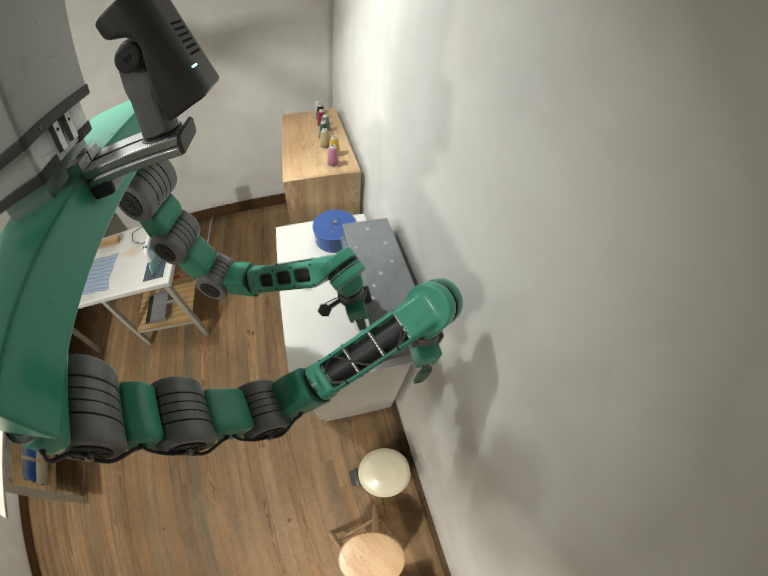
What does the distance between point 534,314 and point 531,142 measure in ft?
0.836

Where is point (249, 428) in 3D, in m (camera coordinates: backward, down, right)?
(-0.428, 0.236, -0.226)

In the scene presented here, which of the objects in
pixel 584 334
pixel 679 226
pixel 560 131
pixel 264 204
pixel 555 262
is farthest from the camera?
pixel 264 204

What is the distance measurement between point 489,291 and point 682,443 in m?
0.419

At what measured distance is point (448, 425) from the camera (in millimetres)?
866

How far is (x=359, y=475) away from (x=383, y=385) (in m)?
0.472

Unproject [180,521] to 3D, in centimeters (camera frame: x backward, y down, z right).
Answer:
(-114.1, 146.4, -127.6)

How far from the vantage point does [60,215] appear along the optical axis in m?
0.165

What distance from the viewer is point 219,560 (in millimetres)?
1050

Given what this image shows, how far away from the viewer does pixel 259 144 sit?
2.175 metres

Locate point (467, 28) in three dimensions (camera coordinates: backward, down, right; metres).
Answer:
(-0.374, -0.463, 0.149)

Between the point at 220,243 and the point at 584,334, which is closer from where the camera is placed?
the point at 584,334

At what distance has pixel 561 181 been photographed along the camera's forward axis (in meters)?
0.312

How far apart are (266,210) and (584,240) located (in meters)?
2.849

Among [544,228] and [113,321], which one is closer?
[544,228]

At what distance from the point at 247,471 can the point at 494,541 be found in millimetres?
1463

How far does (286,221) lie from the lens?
8.573ft

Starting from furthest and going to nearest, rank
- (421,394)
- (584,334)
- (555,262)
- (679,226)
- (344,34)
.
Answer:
(344,34) > (421,394) > (555,262) > (584,334) > (679,226)

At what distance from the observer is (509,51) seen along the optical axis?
31.2 centimetres

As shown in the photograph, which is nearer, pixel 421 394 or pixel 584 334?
pixel 584 334

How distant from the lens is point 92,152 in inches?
8.23

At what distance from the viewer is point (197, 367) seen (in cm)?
176.3

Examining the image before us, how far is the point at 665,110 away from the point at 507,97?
25.4 cm
